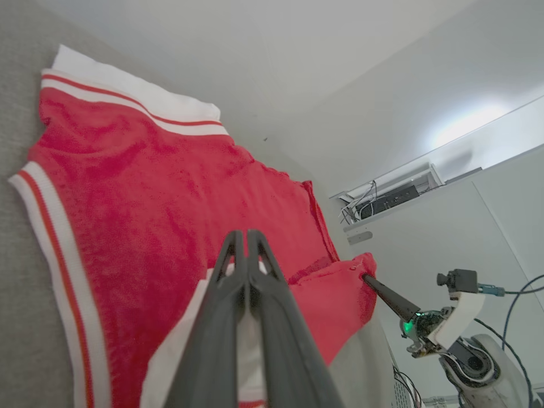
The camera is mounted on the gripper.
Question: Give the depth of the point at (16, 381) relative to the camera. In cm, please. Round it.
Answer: Around 10 cm.

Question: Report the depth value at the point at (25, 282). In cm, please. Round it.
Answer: Maybe 12 cm.

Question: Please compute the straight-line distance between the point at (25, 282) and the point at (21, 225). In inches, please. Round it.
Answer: Looks like 1 in.

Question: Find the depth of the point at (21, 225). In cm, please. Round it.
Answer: Roughly 12 cm.

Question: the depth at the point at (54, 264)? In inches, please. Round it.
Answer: Depth: 5 in.

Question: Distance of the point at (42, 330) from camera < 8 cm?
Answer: No

